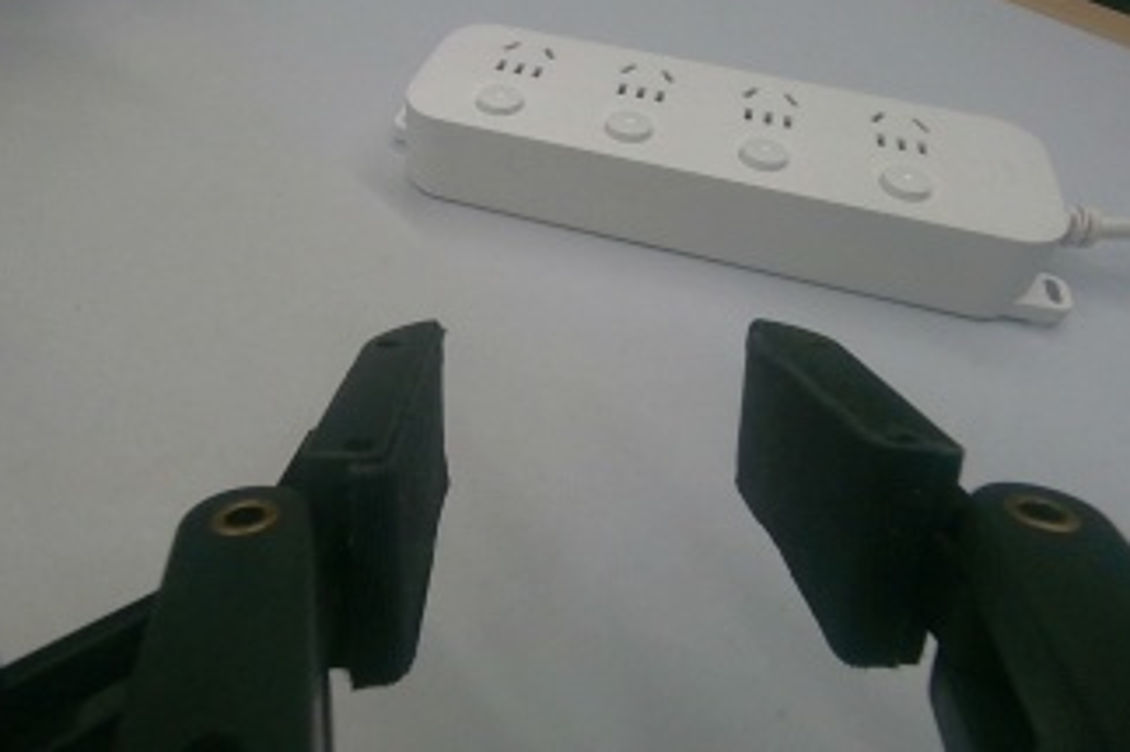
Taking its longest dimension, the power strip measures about 195 millimeters.
